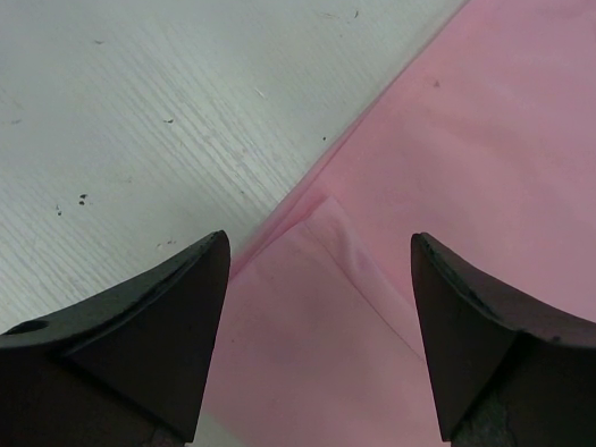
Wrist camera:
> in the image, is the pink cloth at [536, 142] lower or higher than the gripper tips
Higher.
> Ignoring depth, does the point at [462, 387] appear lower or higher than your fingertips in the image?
Lower.
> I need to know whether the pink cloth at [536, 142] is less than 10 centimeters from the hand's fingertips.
No.
